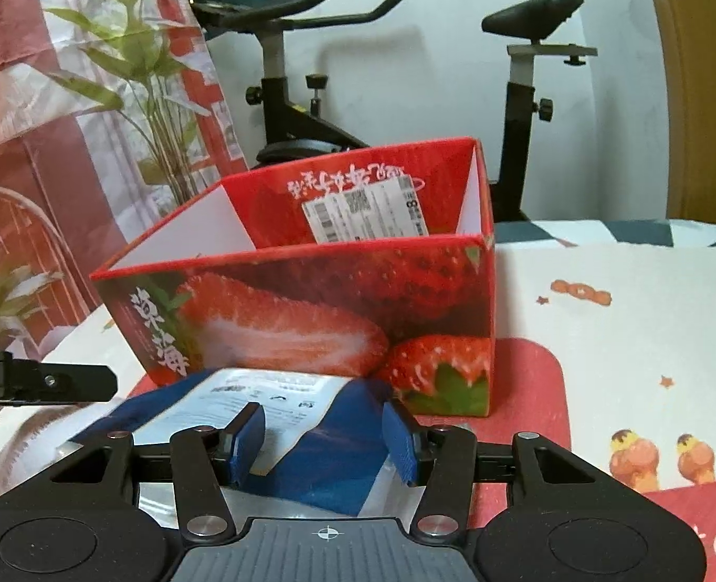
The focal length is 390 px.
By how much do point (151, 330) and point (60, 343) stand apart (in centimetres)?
33.8

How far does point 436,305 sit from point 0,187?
576 mm

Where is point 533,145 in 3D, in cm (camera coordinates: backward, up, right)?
(-101.4, 42.9, 51.9)

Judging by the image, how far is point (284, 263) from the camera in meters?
0.208

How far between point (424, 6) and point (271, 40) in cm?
45.0

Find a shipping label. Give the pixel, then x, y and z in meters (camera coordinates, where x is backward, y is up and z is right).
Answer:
(365, 211), at (-0.418, 0.085, 0.009)

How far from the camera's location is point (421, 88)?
1.019 meters

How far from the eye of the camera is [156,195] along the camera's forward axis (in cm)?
65.2

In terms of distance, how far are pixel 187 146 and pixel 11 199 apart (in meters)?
0.394

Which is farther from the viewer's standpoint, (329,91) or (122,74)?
(329,91)

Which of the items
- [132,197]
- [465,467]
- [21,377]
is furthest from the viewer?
[132,197]

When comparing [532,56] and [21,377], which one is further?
[532,56]

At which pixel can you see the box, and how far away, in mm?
(320,308), 219 mm

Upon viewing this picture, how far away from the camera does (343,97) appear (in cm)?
110.3

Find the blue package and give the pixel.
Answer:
(337, 471)

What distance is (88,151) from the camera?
50.3 cm

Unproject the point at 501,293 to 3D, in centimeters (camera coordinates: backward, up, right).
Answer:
(-34.8, -0.1, 13.3)

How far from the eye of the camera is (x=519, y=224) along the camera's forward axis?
0.474 m

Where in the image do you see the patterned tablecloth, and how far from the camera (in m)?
(630, 287), 0.307 m

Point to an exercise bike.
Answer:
(274,108)

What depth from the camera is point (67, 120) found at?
1.489 feet

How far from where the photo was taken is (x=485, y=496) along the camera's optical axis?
17.9 centimetres
